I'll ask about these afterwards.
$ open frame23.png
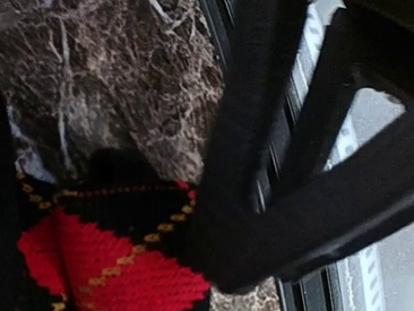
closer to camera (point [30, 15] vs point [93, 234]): point [93, 234]
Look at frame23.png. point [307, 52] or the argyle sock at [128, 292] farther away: point [307, 52]
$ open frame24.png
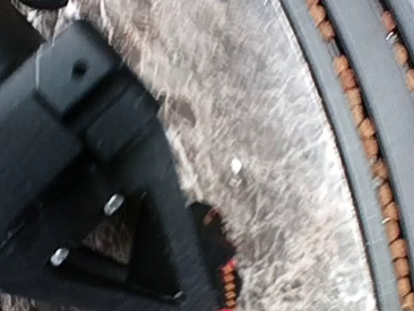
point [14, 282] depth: 10 centimeters
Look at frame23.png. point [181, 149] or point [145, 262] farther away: point [181, 149]
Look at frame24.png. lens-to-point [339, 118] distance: 15 centimeters
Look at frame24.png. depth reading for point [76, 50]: 7 centimeters
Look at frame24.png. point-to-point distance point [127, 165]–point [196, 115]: 6 centimeters
